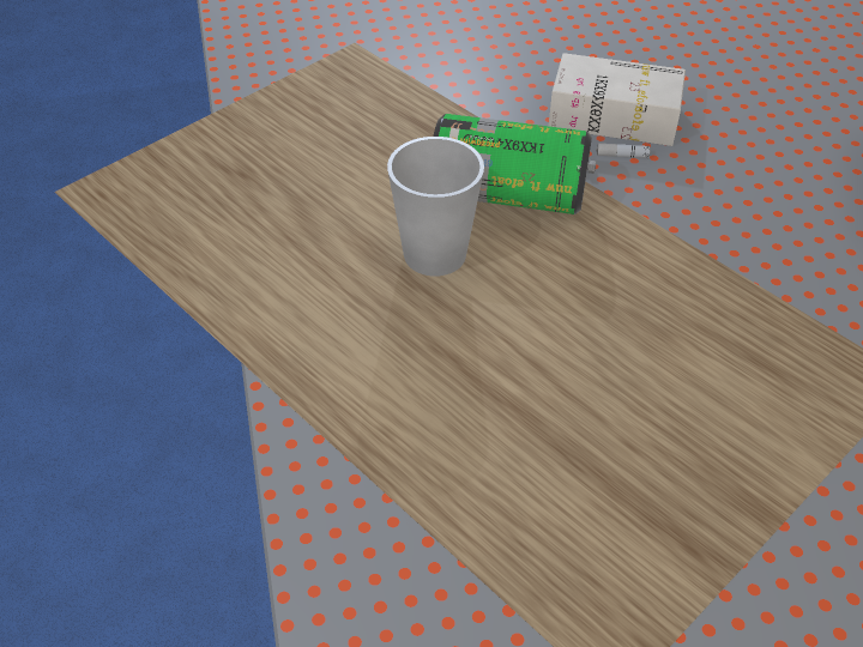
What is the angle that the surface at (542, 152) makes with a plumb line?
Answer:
59°
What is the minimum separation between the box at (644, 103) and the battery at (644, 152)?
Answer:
1.5 cm
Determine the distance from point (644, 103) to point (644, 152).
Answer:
4.1 cm
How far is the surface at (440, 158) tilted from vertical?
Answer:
7°
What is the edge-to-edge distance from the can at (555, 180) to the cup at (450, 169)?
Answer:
2.0 cm
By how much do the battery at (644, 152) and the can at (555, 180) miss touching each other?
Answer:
4.0 cm
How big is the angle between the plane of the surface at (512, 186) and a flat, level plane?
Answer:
83°
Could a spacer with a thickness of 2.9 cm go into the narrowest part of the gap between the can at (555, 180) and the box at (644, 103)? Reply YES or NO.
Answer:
YES
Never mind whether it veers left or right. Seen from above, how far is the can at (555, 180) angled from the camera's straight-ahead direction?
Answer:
79°
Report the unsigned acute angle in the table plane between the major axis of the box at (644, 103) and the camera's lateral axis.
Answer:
14°
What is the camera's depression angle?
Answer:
47°
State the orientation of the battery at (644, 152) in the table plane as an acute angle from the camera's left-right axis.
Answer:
5°
